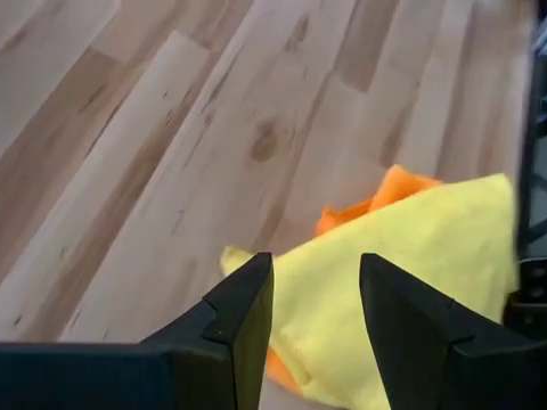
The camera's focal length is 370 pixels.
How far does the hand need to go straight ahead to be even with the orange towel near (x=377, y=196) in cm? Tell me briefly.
Something like 19.0cm.

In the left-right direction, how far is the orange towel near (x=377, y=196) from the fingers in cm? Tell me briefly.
Just about 6.3cm to the right.

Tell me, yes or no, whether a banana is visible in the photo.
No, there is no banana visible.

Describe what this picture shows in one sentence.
A yellow cloth and an orange cloth lie on a wood-grain surface in front of two dark gripper fingers, with a blurry black object at the right edge.

